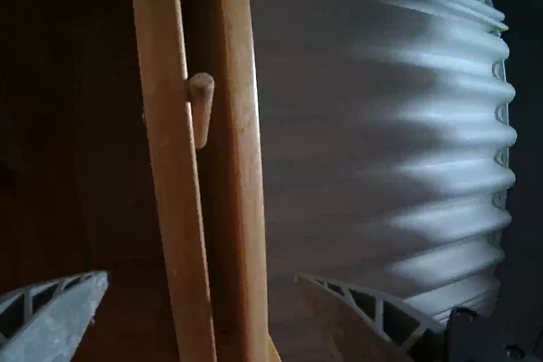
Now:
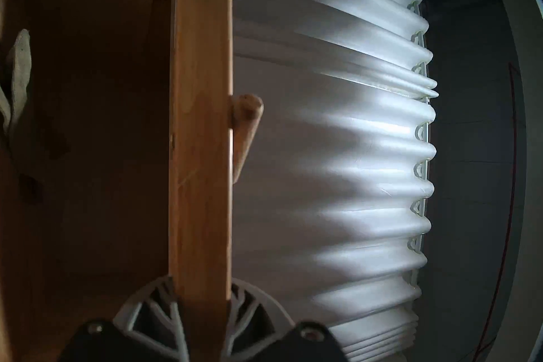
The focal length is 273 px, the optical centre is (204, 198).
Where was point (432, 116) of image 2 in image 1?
[507, 52]
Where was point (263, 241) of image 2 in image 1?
[328, 206]
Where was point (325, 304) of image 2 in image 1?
[402, 273]
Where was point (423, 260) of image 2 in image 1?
[508, 219]
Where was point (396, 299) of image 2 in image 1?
[479, 264]
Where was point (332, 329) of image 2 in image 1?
[411, 300]
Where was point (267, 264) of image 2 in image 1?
[334, 233]
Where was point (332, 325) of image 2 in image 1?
[411, 296]
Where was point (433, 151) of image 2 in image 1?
[513, 92]
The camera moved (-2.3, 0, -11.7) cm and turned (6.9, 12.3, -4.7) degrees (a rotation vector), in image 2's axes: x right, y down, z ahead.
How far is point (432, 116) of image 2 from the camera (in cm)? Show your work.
In image 1: (507, 52)
Lens distortion: too large to triangulate
Depth by eye ~ 152.0 cm
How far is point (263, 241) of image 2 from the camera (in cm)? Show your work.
In image 1: (328, 206)
Lens distortion: small
Corrected for the turn = (328, 206) rotated by (-6.9, -12.3, 4.7) degrees = (261, 245)
Disparity in y = 245 - 241 = 4 px, too small to triangulate
Depth by eye ~ 124.8 cm
